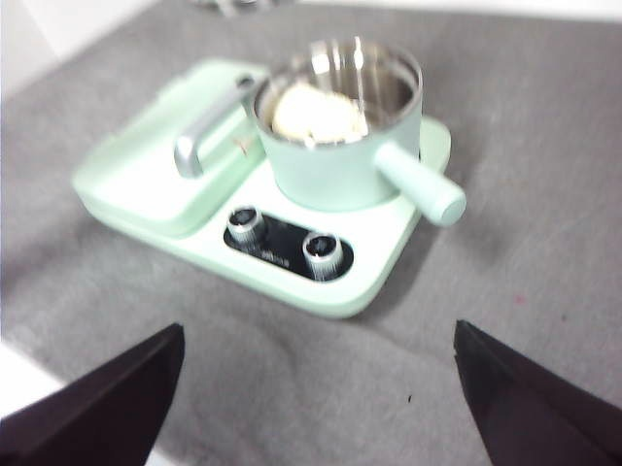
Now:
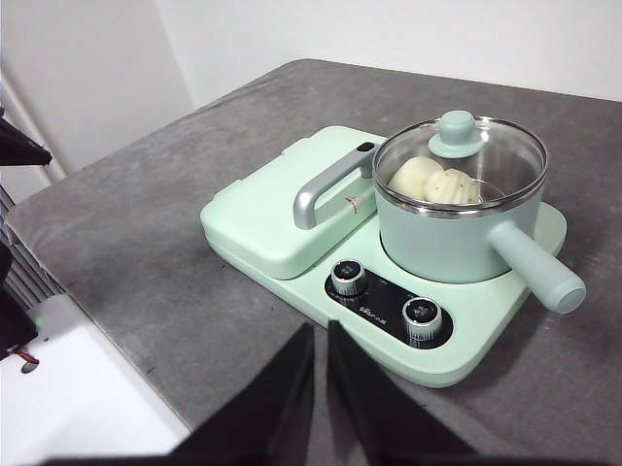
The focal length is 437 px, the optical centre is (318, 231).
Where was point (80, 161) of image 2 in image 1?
out of view
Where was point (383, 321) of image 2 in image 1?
[286, 263]
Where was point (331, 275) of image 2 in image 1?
[228, 226]
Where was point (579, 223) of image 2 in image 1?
[464, 137]
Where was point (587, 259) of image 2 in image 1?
[473, 171]
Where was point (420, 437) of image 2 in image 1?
on the gripper
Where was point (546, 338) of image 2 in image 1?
[442, 250]
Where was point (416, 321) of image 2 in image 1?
[317, 257]
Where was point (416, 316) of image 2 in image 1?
[317, 252]
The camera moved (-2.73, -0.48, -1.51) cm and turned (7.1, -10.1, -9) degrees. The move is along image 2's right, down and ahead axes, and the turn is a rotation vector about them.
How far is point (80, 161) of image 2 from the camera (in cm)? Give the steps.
Same point in image 1: out of view, so can't triangulate
Depth ≈ 145.6 cm
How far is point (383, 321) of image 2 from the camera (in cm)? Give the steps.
Same point in image 1: (286, 263)
Lens distortion: small
Without the rotation = (286, 263) rotated by (-7.1, 10.1, 9) degrees = (354, 319)
Disparity in x = 354 - 383 = -29 px
Pixels from centre = 354 - 318 = 36 px
Depth = (focal length × move right - pixels from centre × move ahead) / disparity = (437 × (-2.73) - 36 × (-1.51)) / (-29) = (-1193.01 - (-54.36)) / (-29) = -1138.65 / (-29) = 39.3 cm
